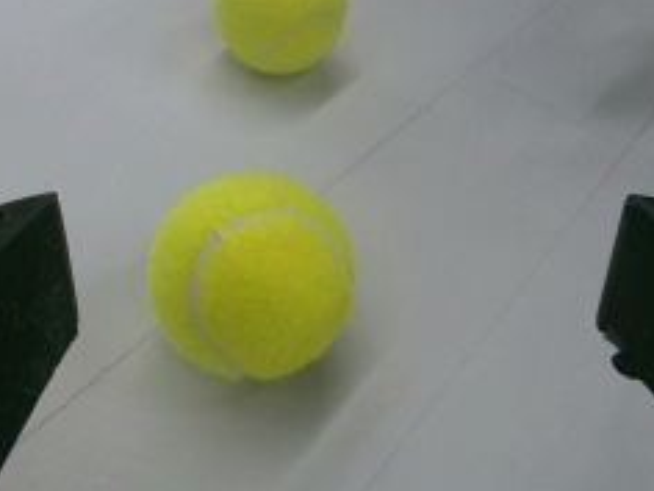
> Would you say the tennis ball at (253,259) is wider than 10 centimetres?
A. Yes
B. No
B
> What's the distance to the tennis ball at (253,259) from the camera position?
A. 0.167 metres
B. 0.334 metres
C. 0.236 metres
A
